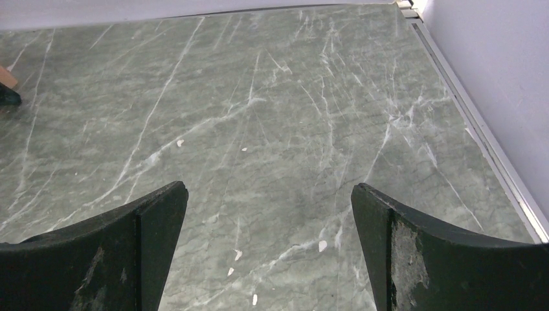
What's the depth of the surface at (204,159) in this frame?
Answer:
31.3 centimetres from the camera.
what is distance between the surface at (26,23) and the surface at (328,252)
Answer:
Somewhere around 59.9 centimetres.
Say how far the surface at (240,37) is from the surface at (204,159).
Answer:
About 22.0 centimetres apart.
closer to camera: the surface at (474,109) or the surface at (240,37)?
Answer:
The surface at (474,109) is nearer.
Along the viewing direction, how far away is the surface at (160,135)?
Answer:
It's roughly 33.3 centimetres from the lens.
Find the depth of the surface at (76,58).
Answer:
Roughly 41.3 centimetres.
